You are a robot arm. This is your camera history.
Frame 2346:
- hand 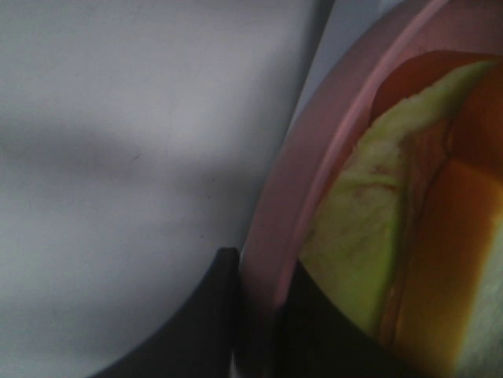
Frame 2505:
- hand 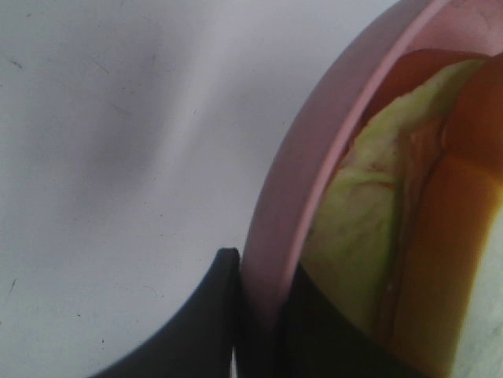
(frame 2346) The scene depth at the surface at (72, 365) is 17.9 cm.
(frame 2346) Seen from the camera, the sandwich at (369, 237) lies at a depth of 10.7 cm.
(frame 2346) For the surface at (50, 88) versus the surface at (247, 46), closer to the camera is the surface at (50, 88).
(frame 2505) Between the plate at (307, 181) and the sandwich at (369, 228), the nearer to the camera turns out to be the plate.
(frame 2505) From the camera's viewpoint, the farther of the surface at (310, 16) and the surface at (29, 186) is the surface at (310, 16).
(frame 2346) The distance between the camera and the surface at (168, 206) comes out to 17.8 cm.
